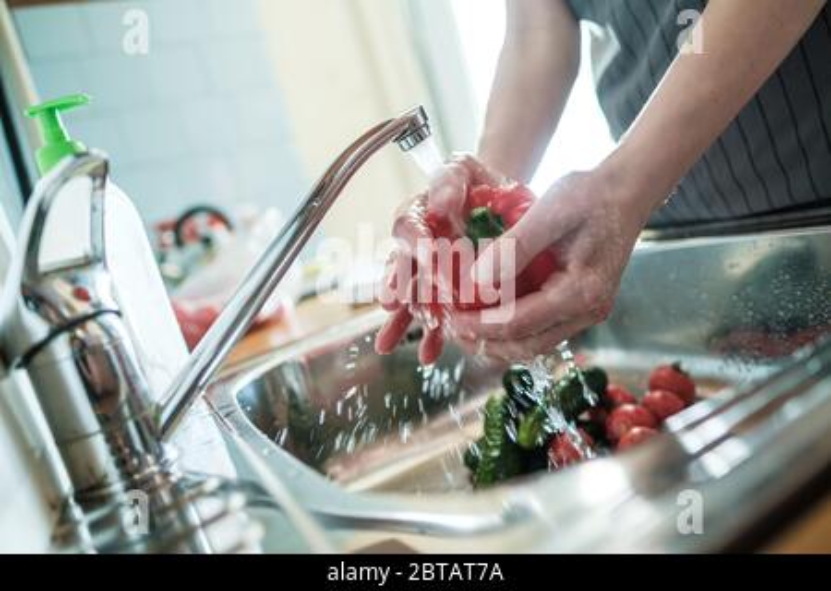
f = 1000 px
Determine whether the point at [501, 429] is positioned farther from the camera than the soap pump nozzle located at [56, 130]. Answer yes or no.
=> yes
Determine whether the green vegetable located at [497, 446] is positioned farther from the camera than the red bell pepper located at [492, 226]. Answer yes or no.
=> yes
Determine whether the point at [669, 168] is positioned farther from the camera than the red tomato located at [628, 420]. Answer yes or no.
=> no
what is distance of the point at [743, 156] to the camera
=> That's 765 mm.
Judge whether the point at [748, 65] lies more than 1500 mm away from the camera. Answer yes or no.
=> no
